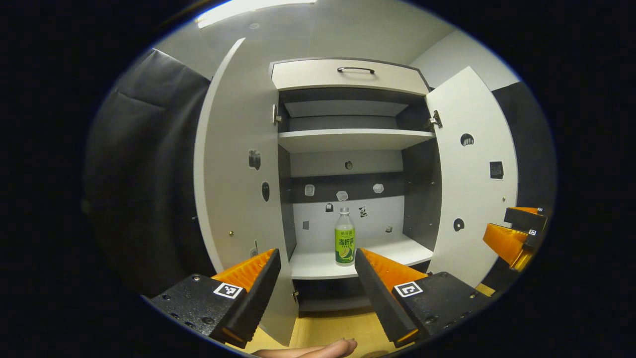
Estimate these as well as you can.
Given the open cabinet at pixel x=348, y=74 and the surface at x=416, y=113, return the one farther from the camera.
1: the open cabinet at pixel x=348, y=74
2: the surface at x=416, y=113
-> 2
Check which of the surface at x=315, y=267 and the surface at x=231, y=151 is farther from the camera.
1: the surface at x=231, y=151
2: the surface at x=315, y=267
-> 2
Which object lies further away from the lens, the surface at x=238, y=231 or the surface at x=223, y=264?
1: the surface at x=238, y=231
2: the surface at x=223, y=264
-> 1
